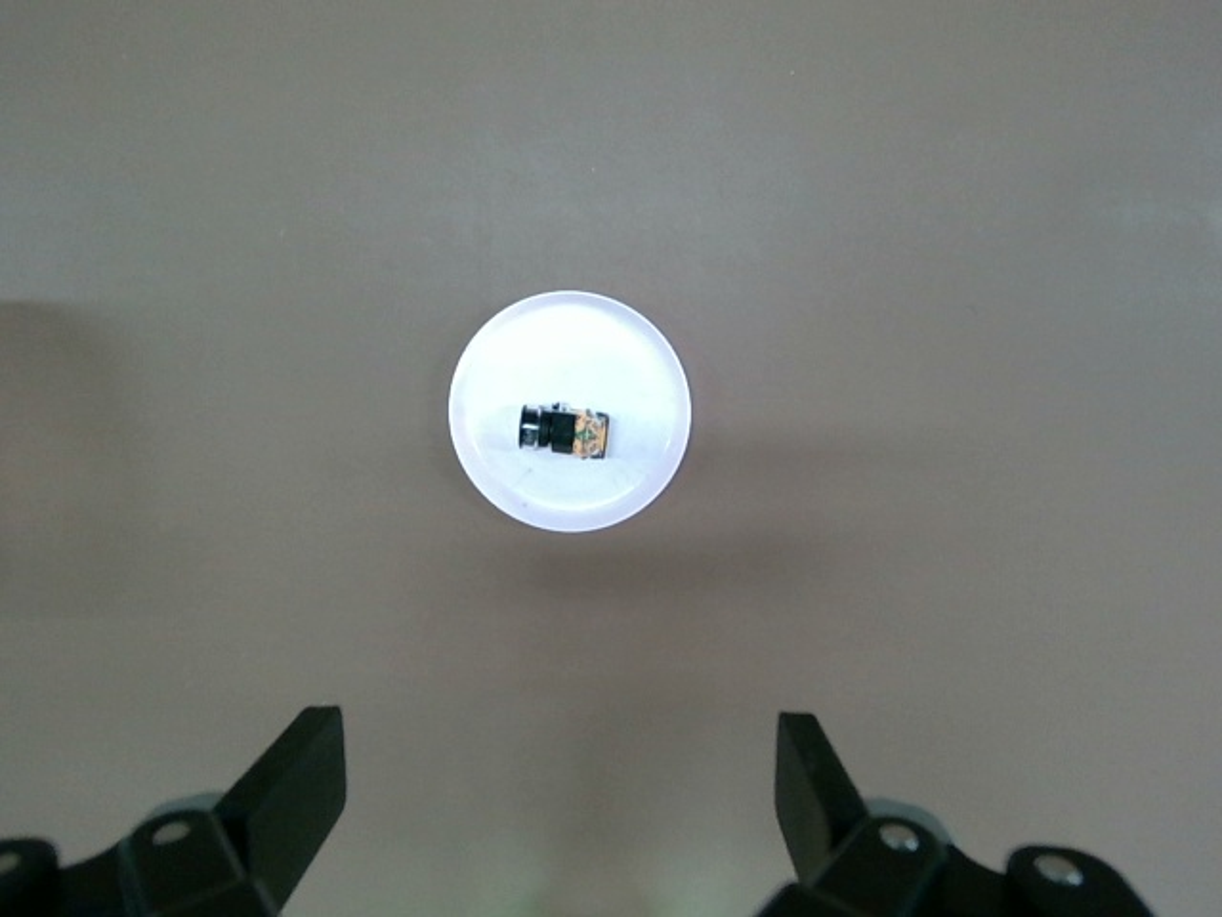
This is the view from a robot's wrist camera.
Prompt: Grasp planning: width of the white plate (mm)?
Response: 188 millimeters

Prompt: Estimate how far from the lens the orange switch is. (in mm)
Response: 561 millimeters

